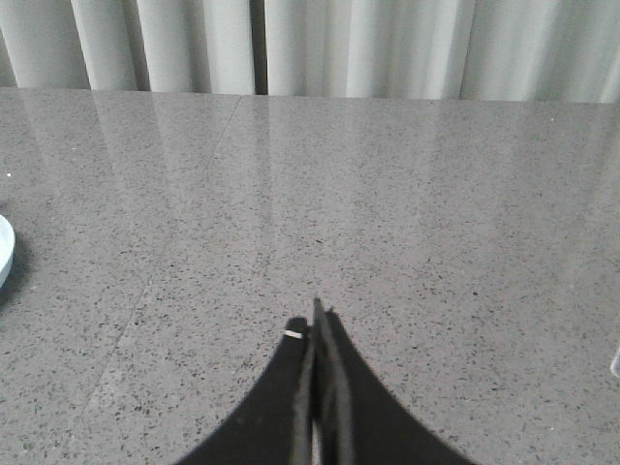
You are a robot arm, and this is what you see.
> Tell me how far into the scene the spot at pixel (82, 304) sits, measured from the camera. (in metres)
Approximately 0.329 metres.
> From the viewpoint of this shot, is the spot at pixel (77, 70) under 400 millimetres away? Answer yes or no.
No.
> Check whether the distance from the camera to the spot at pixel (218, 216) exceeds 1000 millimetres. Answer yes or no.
No.
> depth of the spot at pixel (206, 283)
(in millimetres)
Around 348 millimetres.
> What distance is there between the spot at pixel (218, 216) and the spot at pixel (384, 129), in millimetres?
Close to 268 millimetres.
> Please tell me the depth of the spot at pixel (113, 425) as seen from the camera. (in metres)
0.253 metres or so.
